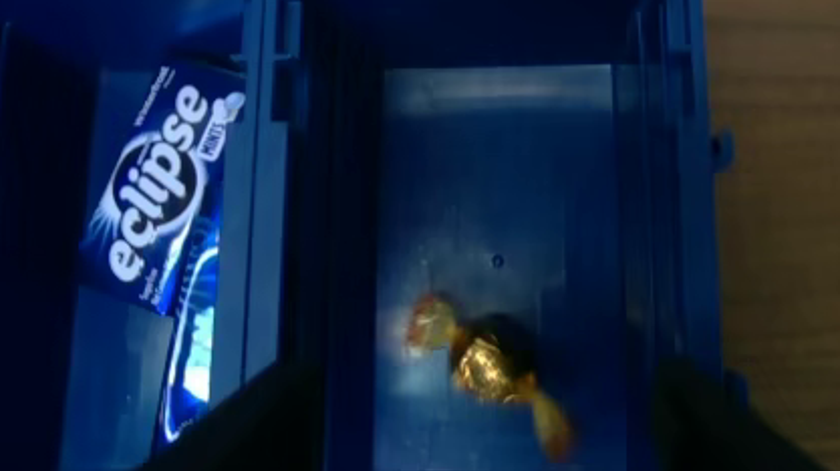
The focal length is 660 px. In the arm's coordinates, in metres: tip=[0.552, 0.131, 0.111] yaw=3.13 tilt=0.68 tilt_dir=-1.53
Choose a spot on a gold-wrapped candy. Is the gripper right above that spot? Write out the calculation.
Gold-wrapped candy: at (498, 357)
Spot straight below the gripper: (511, 316)
Offset right in the picture: about -0.003 m
Offset up in the picture: about -0.012 m
Picture right, in the arm's axes = (cos(yaw), sin(yaw)) = (cos(3.13), sin(3.13)) = (-1.000, 0.012)
Picture up, in the arm's axes = (-sin(yaw), cos(yaw)) = (-0.012, -1.000)
Move = offset right * picture right + offset up * picture up = -0.003 * (-1.000, 0.012) + (-0.012) * (-0.012, -1.000) = (0.003, 0.012) m
Goal = tip + move = (0.552, 0.131) + (0.003, 0.012) = (0.555, 0.143) m
Distance to move = sqrt(0.003^2 + 0.012^2) = 0.012 m
Lined up (within 0.02 m)? 0.012 < 0.02, so yes
